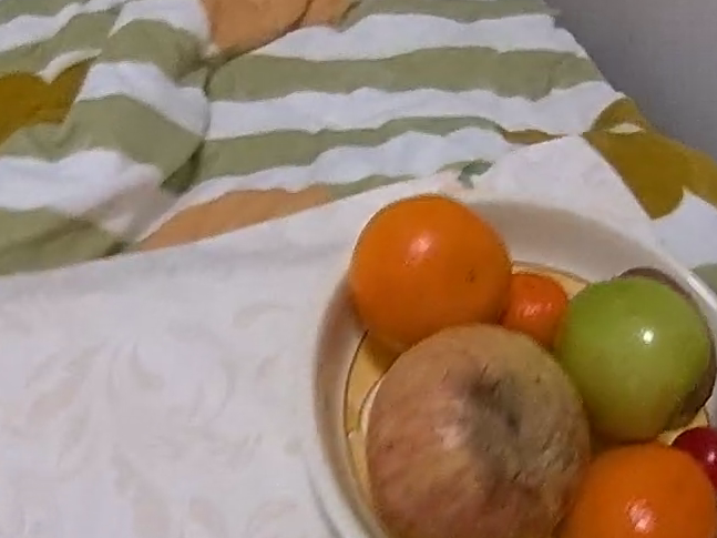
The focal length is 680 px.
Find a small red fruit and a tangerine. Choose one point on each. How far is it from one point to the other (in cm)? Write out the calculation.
Small red fruit: pixel (704, 442), depth ≈ 21.2 cm
Tangerine: pixel (427, 266), depth ≈ 21.7 cm
Gap in the image plane ≈ 12.5 cm
Depth gap = 21.7 − 21.2 = 0.5 cm
Distance = √(gap in the image plane² + depth gap²) = √(12.5² + 0.5²) = 12.5 cm
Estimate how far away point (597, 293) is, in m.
0.206
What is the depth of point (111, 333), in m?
0.273
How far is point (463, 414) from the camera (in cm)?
17.9
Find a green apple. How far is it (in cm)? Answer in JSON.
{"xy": [636, 352], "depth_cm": 19.1}
